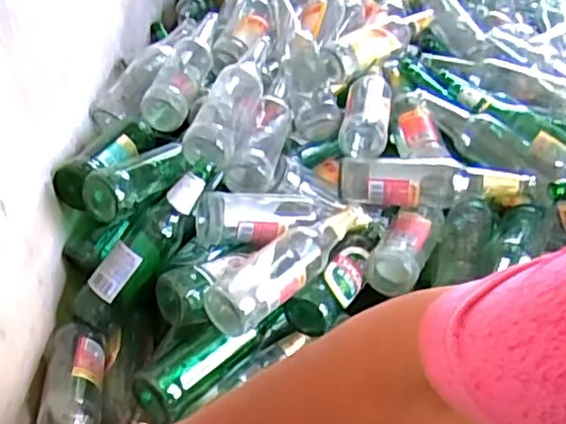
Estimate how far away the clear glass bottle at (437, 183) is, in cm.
89.7
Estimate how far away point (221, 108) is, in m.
0.895
